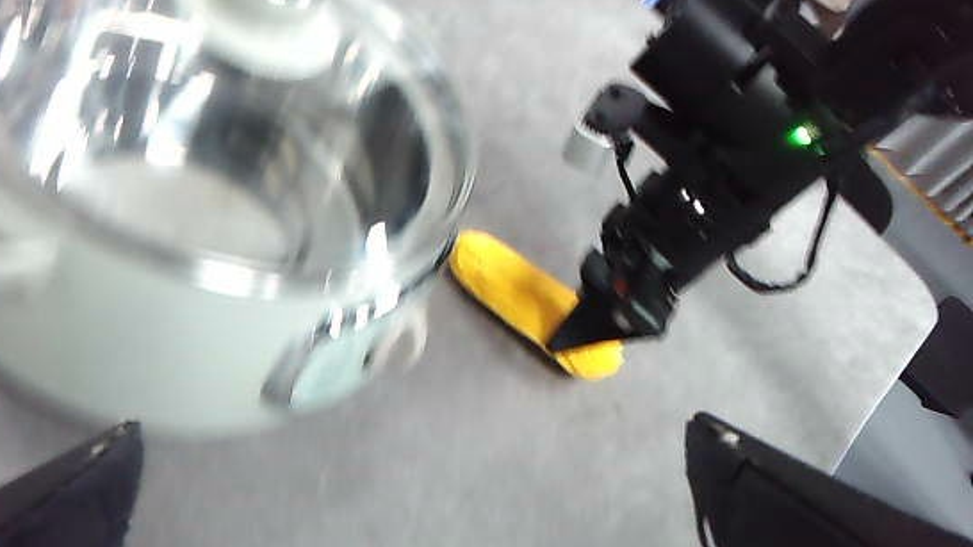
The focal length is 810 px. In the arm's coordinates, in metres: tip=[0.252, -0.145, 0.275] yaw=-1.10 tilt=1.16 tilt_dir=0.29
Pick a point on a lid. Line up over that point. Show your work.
Lid: pixel (298, 141)
Spot straight below the gripper: below the picture
Error right in the picture ≈ 0.001 m
Error up in the picture ≈ 0.308 m
Picture right, in the arm's axes = (cos(yaw), sin(yaw)) = (cos(-1.10), sin(-1.10)) = (0.454, -0.891)
Picture up, in the arm's axes = (-sin(yaw), cos(yaw)) = (0.891, 0.454)
Move = error right * picture right + error up * picture up = 0.001 * (0.454, -0.891) + 0.308 * (0.891, 0.454) = (0.275, 0.139) m
New position = tip + move = (0.252, -0.145) + (0.275, 0.139) = (0.527, -0.006) m
Distance to move = sqrt(0.275^2 + 0.139^2) = 0.308 m
Lined up already (within 0.02 m)? 0.308 >= 0.02, so no
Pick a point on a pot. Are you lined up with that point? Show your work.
Pot: pixel (182, 154)
Spot straight below the gripper: below the picture
Error right in the picture ≈ -0.058 m
Error up in the picture ≈ 0.313 m
Picture right, in the arm's axes = (cos(yaw), sin(yaw)) = (cos(-1.10), sin(-1.10)) = (0.454, -0.891)
Picture up, in the arm's axes = (-sin(yaw), cos(yaw)) = (0.891, 0.454)
Move = error right * picture right + error up * picture up = -0.058 * (0.454, -0.891) + 0.313 * (0.891, 0.454) = (0.253, 0.194) m
New position = tip + move = (0.252, -0.145) + (0.253, 0.194) = (0.505, 0.049) m
Distance to move = sqrt(0.253^2 + 0.194^2) = 0.319 m
Lined up (within 0.02 m)? 0.319 >= 0.02, so no
